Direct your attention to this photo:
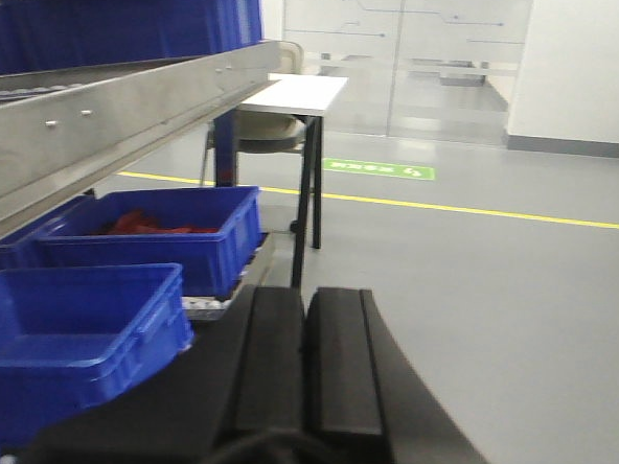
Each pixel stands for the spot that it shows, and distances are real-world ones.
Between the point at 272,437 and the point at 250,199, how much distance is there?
4.204 ft

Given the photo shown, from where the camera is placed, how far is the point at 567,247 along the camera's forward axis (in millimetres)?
2497

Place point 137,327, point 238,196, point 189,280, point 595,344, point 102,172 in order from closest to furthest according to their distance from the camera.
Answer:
point 102,172, point 137,327, point 189,280, point 238,196, point 595,344

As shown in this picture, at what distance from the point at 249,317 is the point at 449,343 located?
1.774 meters

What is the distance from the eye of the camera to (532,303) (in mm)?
2016

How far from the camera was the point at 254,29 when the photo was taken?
1029 mm

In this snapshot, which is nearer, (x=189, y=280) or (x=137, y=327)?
(x=137, y=327)

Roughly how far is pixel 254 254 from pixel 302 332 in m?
1.279

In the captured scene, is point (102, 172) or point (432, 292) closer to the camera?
point (102, 172)

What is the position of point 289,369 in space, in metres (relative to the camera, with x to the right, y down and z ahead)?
(-0.004, 0.024, 0.092)

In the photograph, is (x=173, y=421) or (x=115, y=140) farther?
(x=115, y=140)

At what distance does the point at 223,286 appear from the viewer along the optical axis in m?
1.060

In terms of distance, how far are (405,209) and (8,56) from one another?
2198 millimetres

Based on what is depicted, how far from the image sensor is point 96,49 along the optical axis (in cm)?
94.3

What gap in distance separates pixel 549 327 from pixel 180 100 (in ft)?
5.213

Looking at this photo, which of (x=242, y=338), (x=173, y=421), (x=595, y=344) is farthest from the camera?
(x=595, y=344)

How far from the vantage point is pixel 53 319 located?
1.042 metres

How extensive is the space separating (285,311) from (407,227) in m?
2.572

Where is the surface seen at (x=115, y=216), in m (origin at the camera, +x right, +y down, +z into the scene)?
(-0.526, -0.041, 1.389)

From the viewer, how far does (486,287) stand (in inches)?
82.89

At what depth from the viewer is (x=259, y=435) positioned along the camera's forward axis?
0.076 meters

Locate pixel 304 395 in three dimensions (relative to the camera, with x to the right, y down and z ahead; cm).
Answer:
(-0.1, 2.7, 8.8)

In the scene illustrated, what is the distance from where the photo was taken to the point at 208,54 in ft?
3.045
